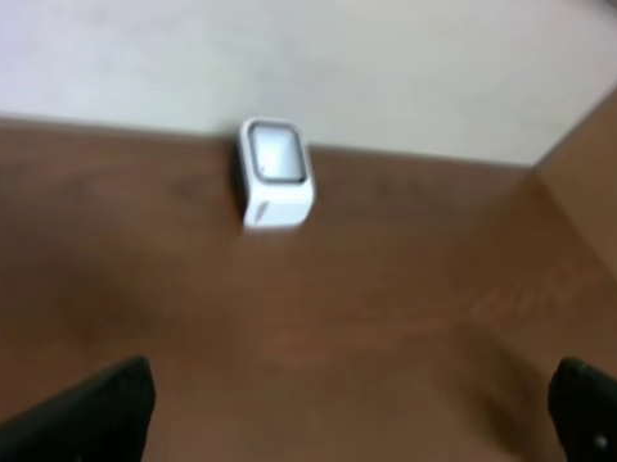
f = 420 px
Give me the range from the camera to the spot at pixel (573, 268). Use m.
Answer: roughly 0.843 meters
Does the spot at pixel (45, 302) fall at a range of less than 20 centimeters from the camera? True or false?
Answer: false
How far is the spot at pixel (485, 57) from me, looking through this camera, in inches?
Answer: roughly 25.5 inches
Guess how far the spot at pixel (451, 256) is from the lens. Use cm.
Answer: roughly 69.5 centimeters
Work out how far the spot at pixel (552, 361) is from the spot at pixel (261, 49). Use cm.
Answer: roughly 62.7 centimeters
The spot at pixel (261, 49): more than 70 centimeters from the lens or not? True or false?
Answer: false
